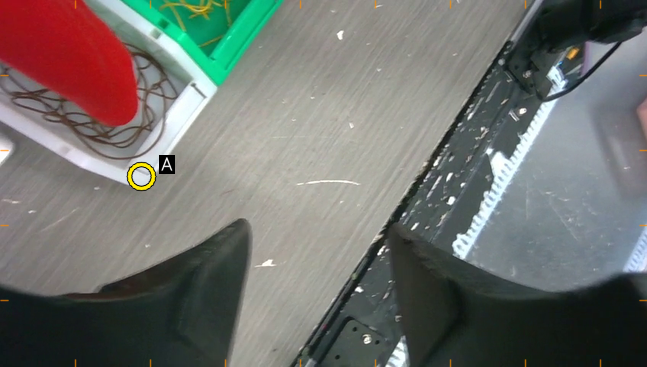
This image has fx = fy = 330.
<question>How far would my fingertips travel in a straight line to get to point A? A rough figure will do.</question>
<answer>0.22 m</answer>
